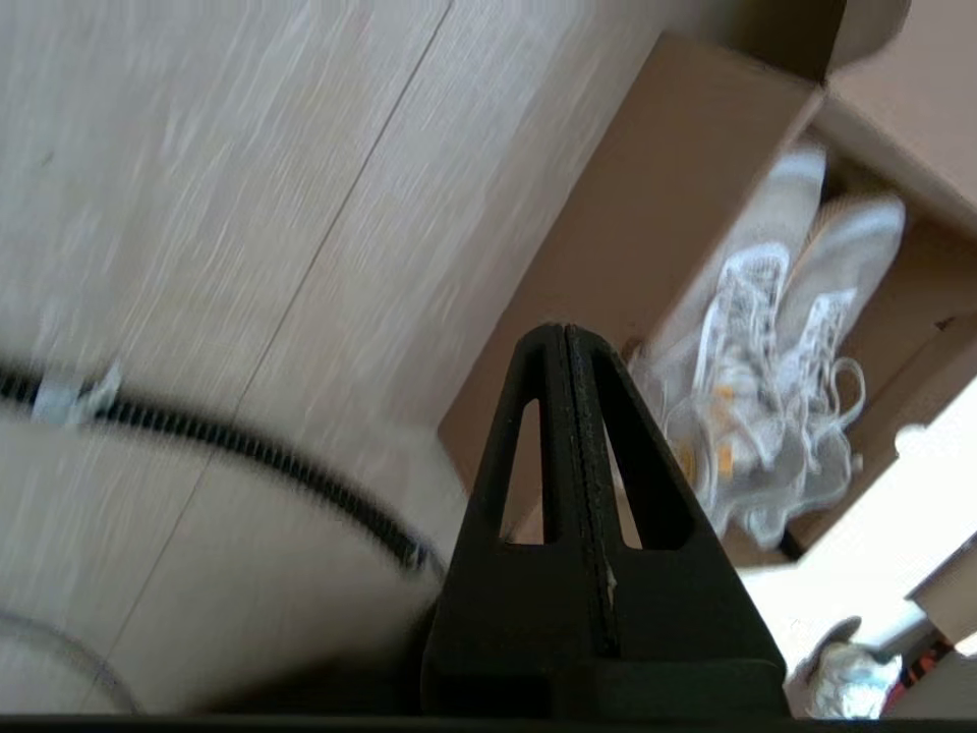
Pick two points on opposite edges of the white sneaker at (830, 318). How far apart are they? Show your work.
Real size ≈ 23.3 cm
Edge pixels: (789, 519), (856, 198)
Size in pixels = √((856 − 789)² + (519 − 198)²) = 328 px
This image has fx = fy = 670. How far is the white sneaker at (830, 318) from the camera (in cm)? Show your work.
Depth = focal length × real size ÷ size in pixels = 670 × 23.3 ÷ 328 = 47.6 cm
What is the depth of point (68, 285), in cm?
33.6
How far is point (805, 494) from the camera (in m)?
0.49
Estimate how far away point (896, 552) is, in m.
1.05
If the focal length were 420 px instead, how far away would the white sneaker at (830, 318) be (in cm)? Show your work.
Depth = focal length × real size ÷ size in pixels = 420 × 23.3 ÷ 328 = 29.8 cm
